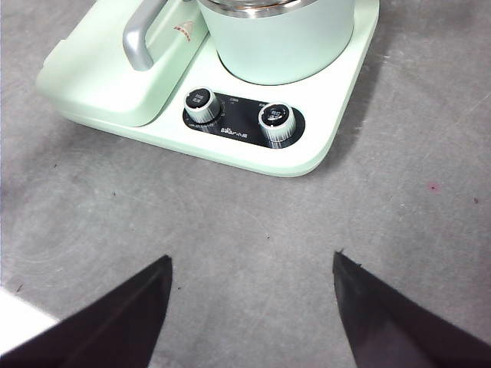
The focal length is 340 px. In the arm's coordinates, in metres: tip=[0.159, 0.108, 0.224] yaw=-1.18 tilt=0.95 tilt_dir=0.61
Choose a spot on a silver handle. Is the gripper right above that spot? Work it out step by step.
Silver handle: pixel (136, 53)
Where the gripper would land: (322, 339)
Offset right in the image ≈ -0.146 m
Offset up in the image ≈ 0.256 m
Image right, in the arm's axes = (cos(yaw), sin(yaw)) = (cos(-1.18), sin(-1.18)) = (0.381, -0.925)
Image up, in the arm's axes = (-sin(yaw), cos(yaw)) = (0.925, 0.381)
Move = offset right × image right + offset up × image up = -0.146 × (0.381, -0.925) + 0.256 × (0.925, 0.381) = (0.181, 0.233) m
Goal = tip + move = (0.159, 0.108) + (0.181, 0.233) = (0.340, 0.341) m
Distance to move = √(0.181² + 0.233²) = 0.295 m
Lined up (within 0.02 m)? 0.295 ≥ 0.02, so no
